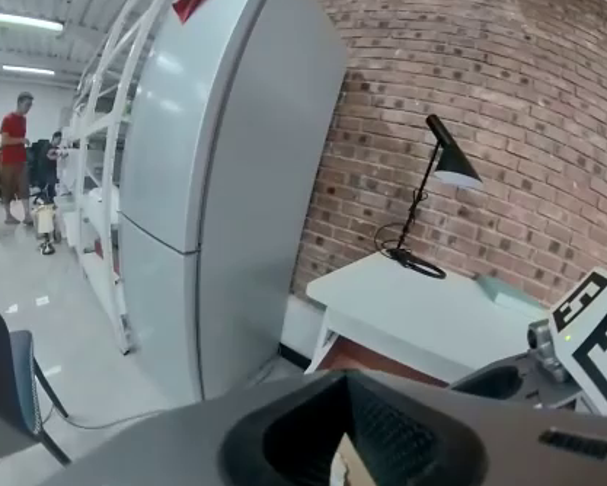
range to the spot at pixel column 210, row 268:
0.583 m
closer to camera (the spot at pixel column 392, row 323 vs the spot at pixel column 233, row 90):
the spot at pixel column 392, row 323
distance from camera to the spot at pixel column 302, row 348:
1.053 m
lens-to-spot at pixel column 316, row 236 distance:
0.985 m
